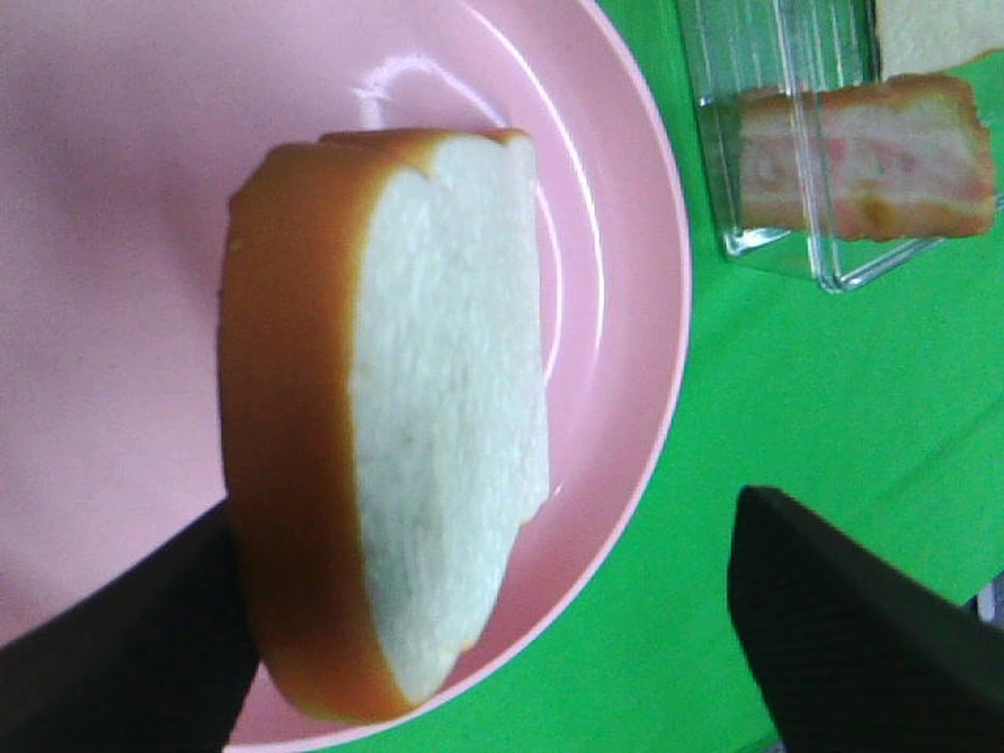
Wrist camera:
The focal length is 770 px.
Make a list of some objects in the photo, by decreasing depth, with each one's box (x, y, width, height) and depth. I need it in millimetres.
clear plastic container: [678, 0, 326, 292]; 226 mm
bacon slice: [740, 74, 255, 166]; 205 mm
pink plate: [0, 0, 690, 711]; 171 mm

